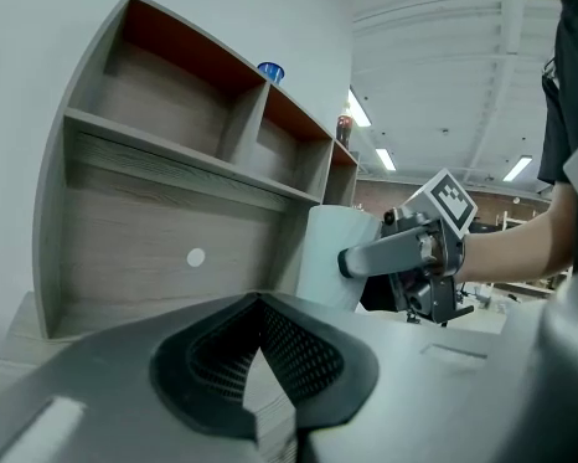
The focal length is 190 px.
depth of the spot at (231, 107)
about 394 mm
How much distance separates the camera from the cup at pixel (331, 257)?
about 171 mm
Find out if the spot at (329, 199) is farther than 400 mm from the camera
Reply YES or NO.
YES
Estimate depth: the spot at (140, 117).
about 256 mm
